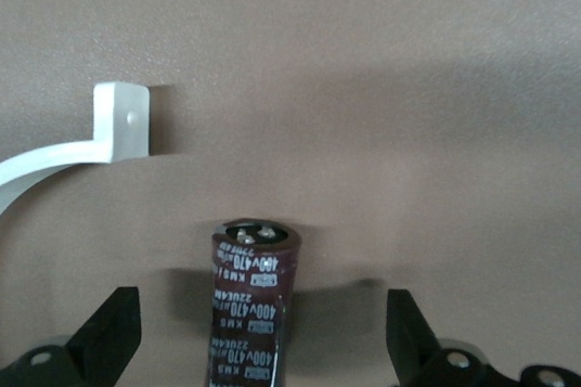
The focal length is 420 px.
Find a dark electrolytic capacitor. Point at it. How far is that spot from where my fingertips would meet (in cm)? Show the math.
Where the fingertips would meet: at (263, 311), depth ≈ 16.4 cm
Dark electrolytic capacitor: at (254, 252), depth ≈ 12.7 cm
Forward = object depth - fingertip depth = 12.7 - 16.4 = -3.7 cm
Right of the fingertips ≈ 0.0 cm
Down from the fingertips ≈ -3.2 cm
Distance = √(forward² + right² + down²) = √((-3.7)² + 0.0² + (-3.2)²) = 4.9 cm
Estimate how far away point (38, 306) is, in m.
0.17
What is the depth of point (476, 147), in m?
0.14
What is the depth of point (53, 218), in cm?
16.0
